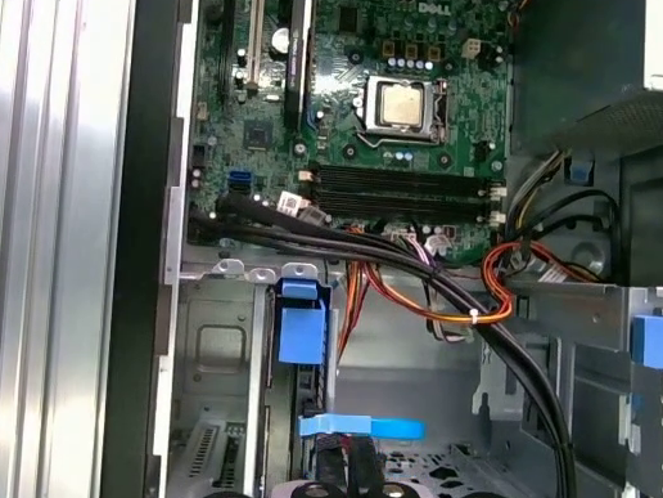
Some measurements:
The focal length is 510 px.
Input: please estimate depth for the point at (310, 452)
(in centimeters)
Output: Approximately 24.6 centimeters.
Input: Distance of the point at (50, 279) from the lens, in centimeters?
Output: Approximately 37.9 centimeters.
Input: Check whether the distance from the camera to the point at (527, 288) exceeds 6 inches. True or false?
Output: True.
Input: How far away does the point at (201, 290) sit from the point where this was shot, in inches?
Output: Approximately 15.3 inches.
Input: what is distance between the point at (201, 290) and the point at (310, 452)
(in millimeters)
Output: Approximately 182 millimeters.
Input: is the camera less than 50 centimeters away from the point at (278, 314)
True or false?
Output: True.
